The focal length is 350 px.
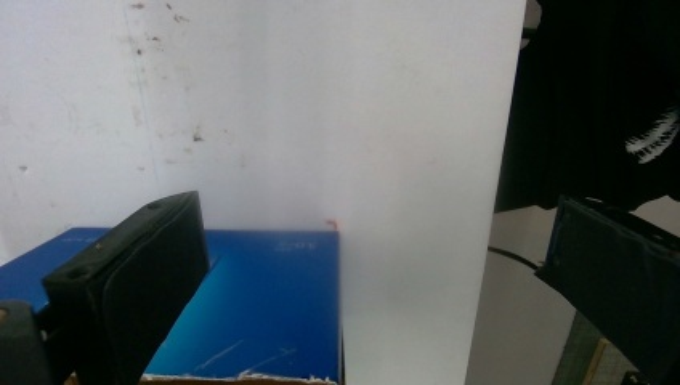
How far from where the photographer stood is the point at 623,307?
2.82 inches

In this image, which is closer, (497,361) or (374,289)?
(374,289)

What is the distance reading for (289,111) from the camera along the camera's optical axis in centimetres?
28.2

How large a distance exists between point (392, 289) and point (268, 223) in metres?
0.136

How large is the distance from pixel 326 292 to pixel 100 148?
22.6 centimetres

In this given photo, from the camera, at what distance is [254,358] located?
0.177 metres

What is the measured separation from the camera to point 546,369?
4.086 ft

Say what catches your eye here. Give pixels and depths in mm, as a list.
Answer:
- box (265, 313): 210 mm

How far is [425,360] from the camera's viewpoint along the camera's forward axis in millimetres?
371

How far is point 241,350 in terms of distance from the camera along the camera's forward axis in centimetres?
18.2

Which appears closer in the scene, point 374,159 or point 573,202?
point 573,202

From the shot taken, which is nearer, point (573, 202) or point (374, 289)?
point (573, 202)

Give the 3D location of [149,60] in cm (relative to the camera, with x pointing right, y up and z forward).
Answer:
(-14.7, 10.3, 26.7)

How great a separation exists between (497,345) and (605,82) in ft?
3.611

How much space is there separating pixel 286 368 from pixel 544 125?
0.387 metres

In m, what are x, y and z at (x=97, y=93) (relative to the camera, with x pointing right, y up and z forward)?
(-0.194, 0.079, 0.275)

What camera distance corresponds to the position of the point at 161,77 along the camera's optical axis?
0.272 m

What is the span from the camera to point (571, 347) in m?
1.211
